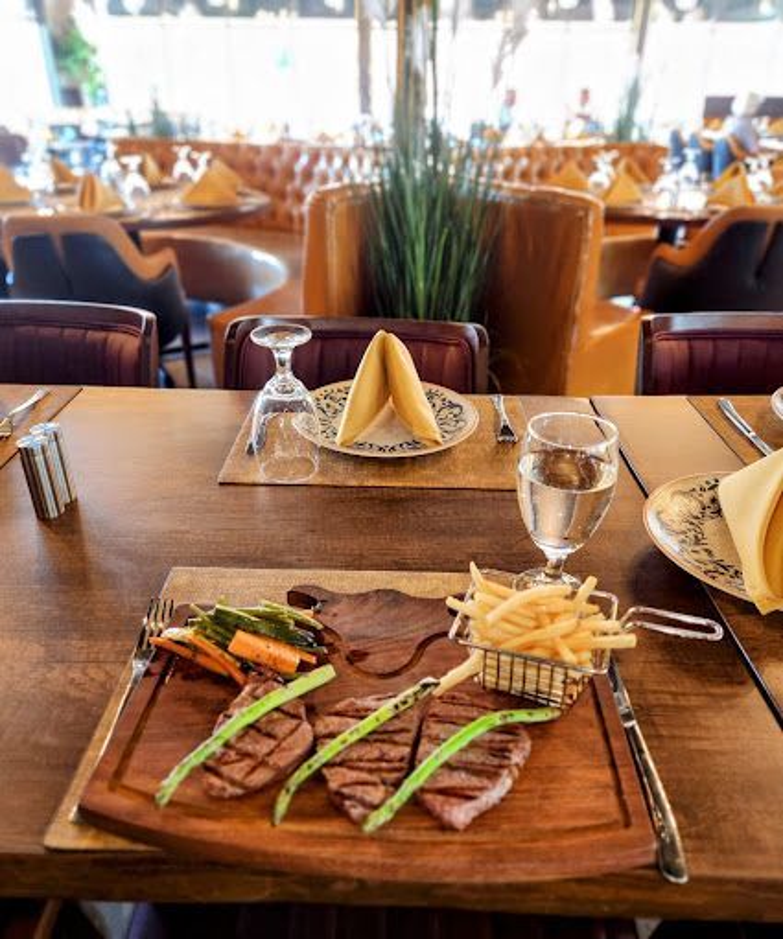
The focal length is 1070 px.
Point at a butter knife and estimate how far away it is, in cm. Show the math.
Position in the image: (651, 788)
Endpoints: (612, 660), (682, 882)
Size in pixels = √((682 - 612)² + (882 - 660)²) = 233 px
Actual size ≈ 16.1 cm
Distance = focal length · actual size / size in pixels = 1070 · 16.1 / 233 = 73.9 cm
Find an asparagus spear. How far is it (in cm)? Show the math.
Position in the image: (448, 753)
Endpoints: (362, 827), (553, 707)
Size in pixels = √((553 - 362)² + (827 - 707)²) = 226 px
Actual size ≈ 15.7 cm
Distance = focal length · actual size / size in pixels = 1070 · 15.7 / 226 = 74.3 cm
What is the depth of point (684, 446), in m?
1.271
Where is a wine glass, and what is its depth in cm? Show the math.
Position in the image: (564, 486)
Endpoints: (548, 582), (577, 415)
Size in pixels = √((577 - 548)² + (582 - 415)²) = 169 px
Actual size ≈ 14.8 cm
Distance = focal length · actual size / size in pixels = 1070 · 14.8 / 169 = 93.7 cm
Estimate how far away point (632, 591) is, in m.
0.975
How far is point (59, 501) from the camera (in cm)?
108.8
